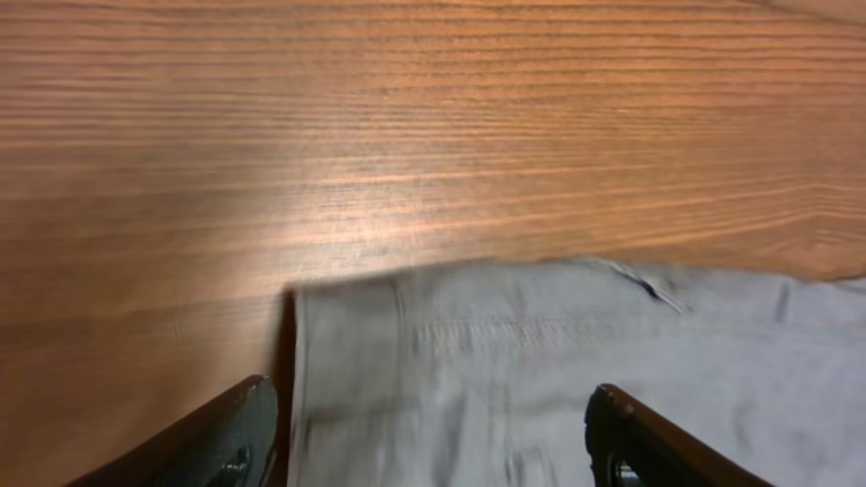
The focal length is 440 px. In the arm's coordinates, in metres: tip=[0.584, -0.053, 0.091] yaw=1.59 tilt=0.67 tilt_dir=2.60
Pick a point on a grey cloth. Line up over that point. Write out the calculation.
Grey cloth: at (458, 356)
Where the gripper would land: (343, 345)
Error right in the picture ≈ 0.053 m
Error up in the picture ≈ -0.007 m
Picture right, in the arm's axes = (cos(yaw), sin(yaw)) = (cos(1.59), sin(1.59)) = (-0.019, 1.000)
Picture up, in the arm's axes = (-sin(yaw), cos(yaw)) = (-1.000, -0.019)
Move = error right × picture right + error up × picture up = 0.053 × (-0.019, 1.000) + (-0.007) × (-1.000, -0.019) = (0.006, 0.053) m
Goal = tip + move = (0.584, -0.053) + (0.006, 0.053) = (0.590, 0.000) m
Length of the move = √(0.006² + 0.053²) = 0.053 m
Lined up before the move (within 0.02 m)? 0.053 ≥ 0.02, so no
